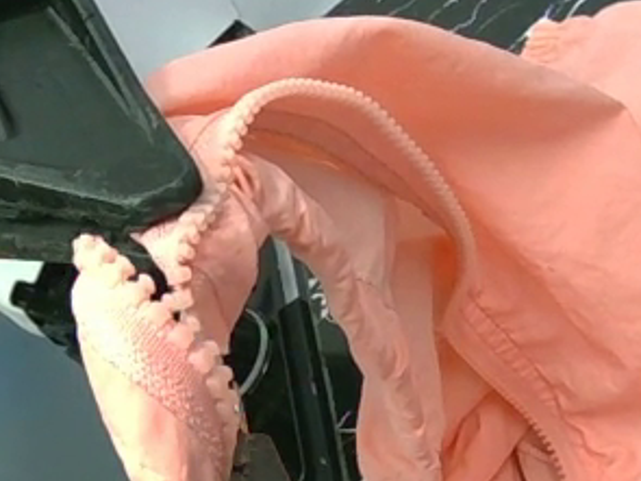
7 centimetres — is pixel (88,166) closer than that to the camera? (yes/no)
No.
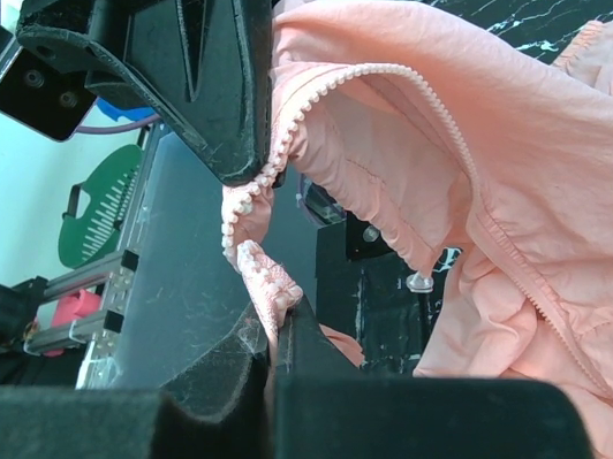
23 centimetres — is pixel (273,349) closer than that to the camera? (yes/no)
Yes.
